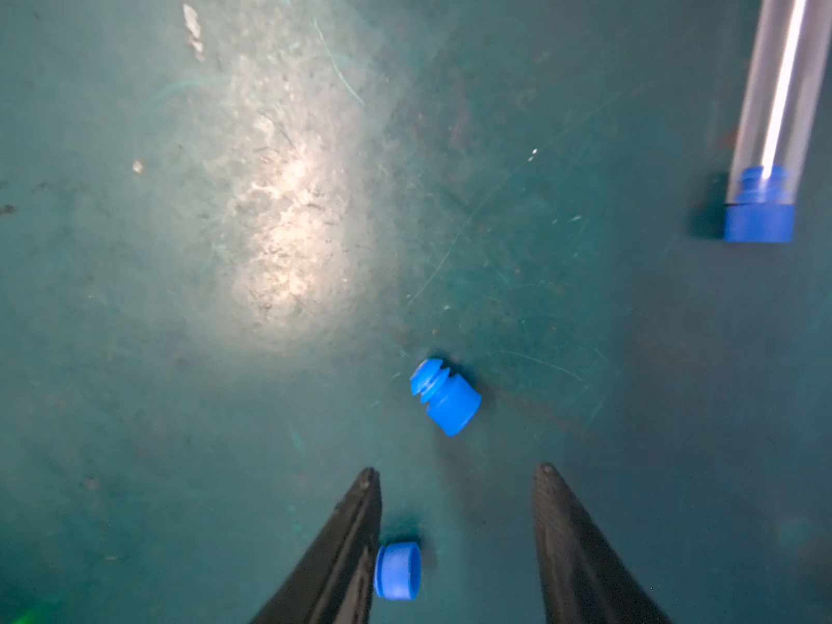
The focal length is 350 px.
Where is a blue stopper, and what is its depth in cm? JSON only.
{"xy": [450, 397], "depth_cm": 11.6}
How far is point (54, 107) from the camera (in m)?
0.106
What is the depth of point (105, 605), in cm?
14.0
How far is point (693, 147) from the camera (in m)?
0.111
